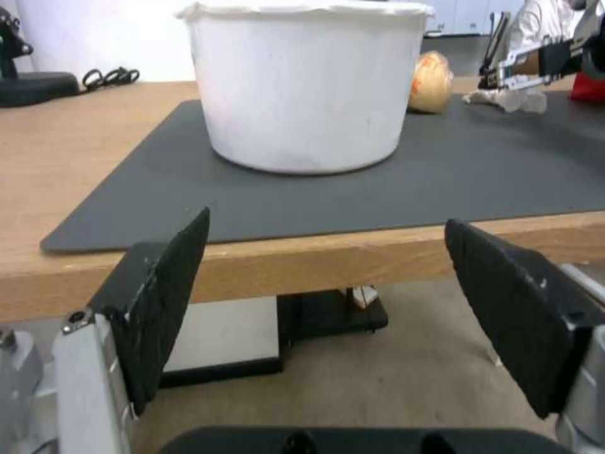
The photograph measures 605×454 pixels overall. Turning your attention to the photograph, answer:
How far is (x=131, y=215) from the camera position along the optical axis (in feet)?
0.610

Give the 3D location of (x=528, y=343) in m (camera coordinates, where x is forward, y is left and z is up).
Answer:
(0.081, -0.060, -0.023)

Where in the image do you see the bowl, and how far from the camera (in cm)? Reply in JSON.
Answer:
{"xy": [302, 81], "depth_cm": 19.8}

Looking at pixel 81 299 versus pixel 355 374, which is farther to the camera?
pixel 355 374

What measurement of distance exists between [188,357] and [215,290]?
0.989 meters

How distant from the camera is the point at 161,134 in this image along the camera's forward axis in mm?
330

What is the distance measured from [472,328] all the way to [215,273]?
1.352 m

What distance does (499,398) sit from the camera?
1.006 metres

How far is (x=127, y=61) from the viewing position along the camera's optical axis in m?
0.753

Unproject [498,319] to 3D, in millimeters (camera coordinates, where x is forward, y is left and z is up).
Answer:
(93, -60, -21)

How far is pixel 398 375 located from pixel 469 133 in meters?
0.883

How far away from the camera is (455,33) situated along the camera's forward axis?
2859mm

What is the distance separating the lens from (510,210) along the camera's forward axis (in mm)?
192

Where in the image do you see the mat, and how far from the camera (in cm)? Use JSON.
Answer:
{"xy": [441, 170], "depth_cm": 24.6}

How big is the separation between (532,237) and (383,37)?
0.425 feet

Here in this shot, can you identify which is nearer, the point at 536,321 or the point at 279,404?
the point at 536,321

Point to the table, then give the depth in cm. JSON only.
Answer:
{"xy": [76, 151], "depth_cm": 29.2}

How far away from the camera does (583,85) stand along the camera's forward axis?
49.9 centimetres

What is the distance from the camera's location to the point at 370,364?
1.108m

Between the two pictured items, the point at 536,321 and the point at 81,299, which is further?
the point at 81,299
